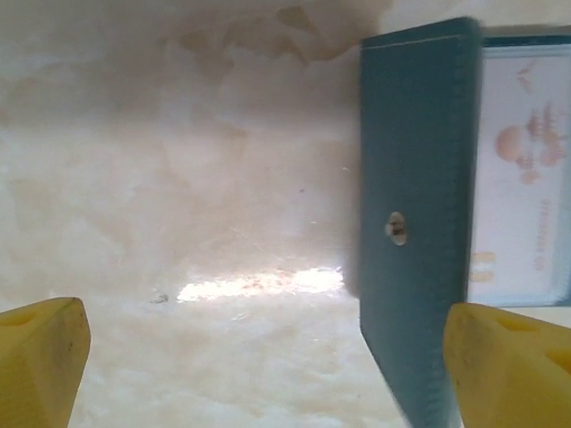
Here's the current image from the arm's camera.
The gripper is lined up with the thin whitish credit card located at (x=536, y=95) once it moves 0.096 m right and 0.024 m up.
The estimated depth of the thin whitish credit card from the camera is 0.157 m.
